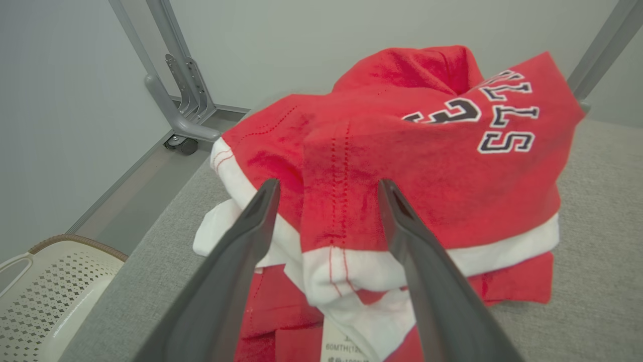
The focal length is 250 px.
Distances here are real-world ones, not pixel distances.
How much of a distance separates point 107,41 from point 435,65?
2.269ft

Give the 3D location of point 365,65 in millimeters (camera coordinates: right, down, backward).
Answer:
(31, -77, -175)

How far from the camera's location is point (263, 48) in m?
0.642

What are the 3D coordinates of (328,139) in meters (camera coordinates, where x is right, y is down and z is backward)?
(0.002, -0.014, -0.097)

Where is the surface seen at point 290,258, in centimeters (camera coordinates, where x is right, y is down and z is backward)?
(-1.7, 4.4, -12.6)

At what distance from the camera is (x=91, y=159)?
0.537 meters

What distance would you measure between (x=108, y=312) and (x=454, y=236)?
23.6 cm

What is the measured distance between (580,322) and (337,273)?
16.8 cm

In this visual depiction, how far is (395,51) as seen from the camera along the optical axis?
0.168 m

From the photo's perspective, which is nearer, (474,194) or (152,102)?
(474,194)

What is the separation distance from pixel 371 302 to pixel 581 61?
675mm

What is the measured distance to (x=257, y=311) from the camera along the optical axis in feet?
0.419

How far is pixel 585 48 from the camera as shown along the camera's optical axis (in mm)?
448

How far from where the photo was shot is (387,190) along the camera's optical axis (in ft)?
0.303

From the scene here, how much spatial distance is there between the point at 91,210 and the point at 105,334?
561 mm

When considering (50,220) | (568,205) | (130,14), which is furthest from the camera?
(130,14)

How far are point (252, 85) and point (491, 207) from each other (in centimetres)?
74.9

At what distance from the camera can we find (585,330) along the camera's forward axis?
0.137 m

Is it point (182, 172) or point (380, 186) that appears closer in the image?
point (380, 186)

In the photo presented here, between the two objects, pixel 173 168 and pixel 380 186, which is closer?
pixel 380 186

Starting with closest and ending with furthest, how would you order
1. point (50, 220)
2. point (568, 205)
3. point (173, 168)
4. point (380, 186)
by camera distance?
point (380, 186) → point (568, 205) → point (50, 220) → point (173, 168)

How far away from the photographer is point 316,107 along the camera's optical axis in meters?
0.136

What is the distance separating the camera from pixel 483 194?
102 millimetres
